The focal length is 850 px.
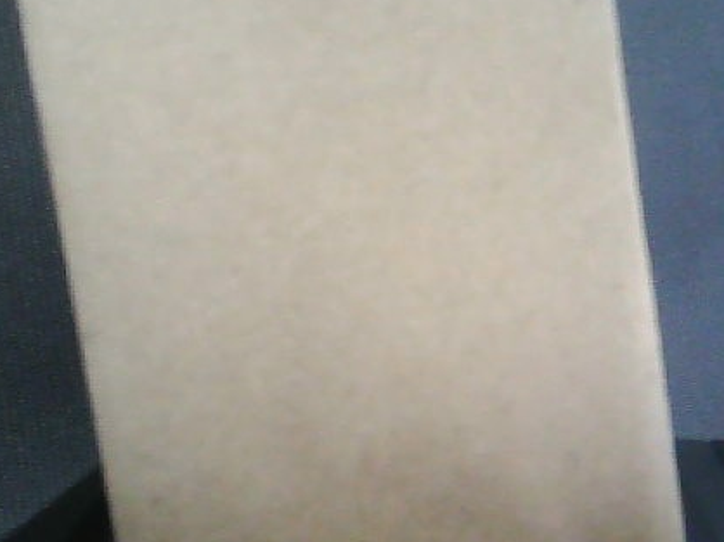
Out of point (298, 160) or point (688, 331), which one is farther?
point (688, 331)

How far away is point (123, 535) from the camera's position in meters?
0.077

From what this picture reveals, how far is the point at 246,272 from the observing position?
74 millimetres

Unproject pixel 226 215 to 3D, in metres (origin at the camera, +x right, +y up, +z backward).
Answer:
(-0.012, 0.005, -0.074)

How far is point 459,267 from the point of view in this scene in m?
0.074

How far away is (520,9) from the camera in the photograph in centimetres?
7.3

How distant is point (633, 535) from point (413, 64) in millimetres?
44

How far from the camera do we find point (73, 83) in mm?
75

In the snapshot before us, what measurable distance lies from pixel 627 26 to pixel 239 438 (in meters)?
0.354

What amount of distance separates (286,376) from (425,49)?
30 mm

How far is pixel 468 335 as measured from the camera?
0.074m

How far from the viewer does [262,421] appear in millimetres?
75

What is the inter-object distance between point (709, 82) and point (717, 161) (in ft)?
0.126

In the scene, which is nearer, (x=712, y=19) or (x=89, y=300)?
(x=89, y=300)

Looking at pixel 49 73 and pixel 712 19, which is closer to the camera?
pixel 49 73

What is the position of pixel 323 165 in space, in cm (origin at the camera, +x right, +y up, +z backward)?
(-0.3, 0.9, -7.4)

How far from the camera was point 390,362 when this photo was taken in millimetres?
74

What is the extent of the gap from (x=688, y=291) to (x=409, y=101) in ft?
1.112

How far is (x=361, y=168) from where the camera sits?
7.4 cm

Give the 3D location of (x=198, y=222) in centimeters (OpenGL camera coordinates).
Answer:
(-1.4, 0.4, -7.5)

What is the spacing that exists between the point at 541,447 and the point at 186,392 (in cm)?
3.1
